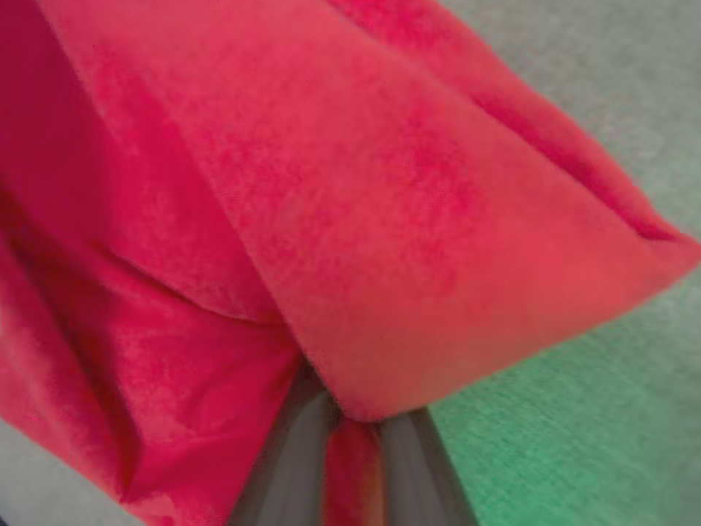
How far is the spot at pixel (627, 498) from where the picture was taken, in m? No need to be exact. Around 0.09 metres
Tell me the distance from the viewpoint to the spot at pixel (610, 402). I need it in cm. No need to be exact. Around 9 centimetres
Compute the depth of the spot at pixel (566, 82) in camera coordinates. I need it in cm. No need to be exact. Around 9 centimetres
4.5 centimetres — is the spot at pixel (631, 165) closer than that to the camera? Nope
